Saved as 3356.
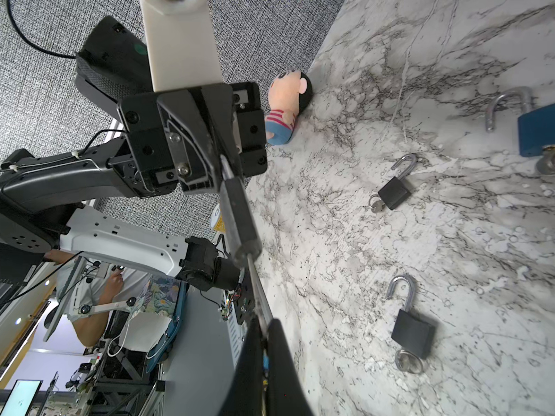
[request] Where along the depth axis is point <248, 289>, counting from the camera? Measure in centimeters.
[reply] 49.1
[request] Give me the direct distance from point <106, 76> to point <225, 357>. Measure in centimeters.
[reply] 49.3
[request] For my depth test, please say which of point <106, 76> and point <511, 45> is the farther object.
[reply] point <511, 45>
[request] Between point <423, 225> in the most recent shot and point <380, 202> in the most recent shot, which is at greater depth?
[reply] point <380, 202> in the most recent shot
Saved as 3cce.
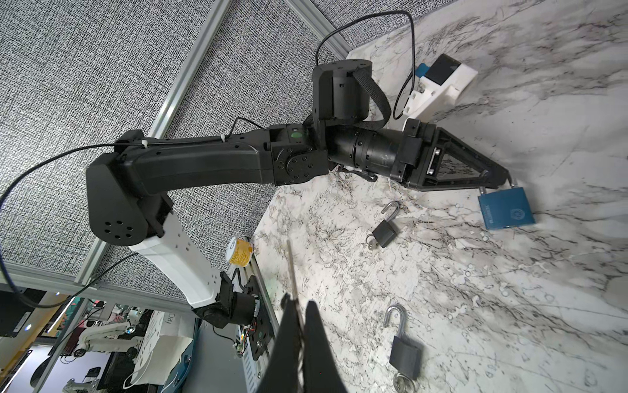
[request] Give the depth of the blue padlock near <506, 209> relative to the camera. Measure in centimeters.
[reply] 22.1
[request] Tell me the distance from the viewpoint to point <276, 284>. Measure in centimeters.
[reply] 52.2
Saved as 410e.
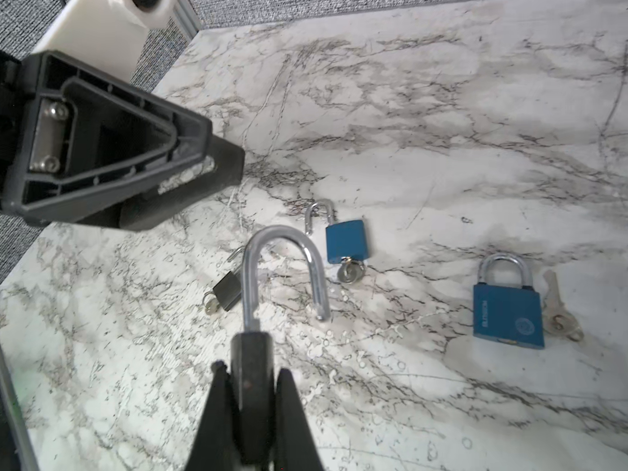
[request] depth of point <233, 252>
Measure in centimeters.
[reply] 34.6
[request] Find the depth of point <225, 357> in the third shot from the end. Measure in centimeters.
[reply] 48.5
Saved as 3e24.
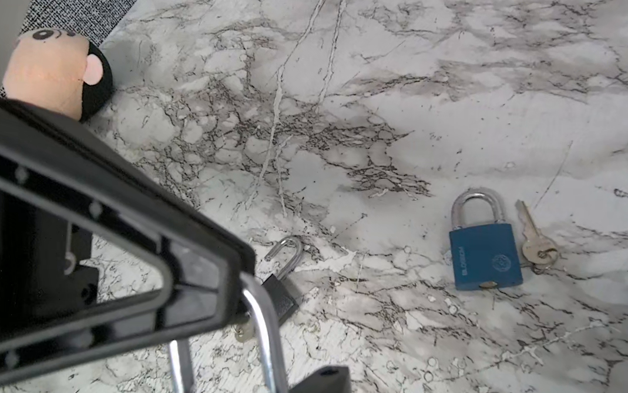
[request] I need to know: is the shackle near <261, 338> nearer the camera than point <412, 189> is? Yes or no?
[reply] Yes.
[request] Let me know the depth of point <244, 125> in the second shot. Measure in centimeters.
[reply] 73.9
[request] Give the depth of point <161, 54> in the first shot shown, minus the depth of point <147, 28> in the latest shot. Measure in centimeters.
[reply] -42.2
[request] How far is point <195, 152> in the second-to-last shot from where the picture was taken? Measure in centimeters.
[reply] 10.5
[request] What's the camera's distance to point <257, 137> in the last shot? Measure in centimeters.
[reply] 37.8
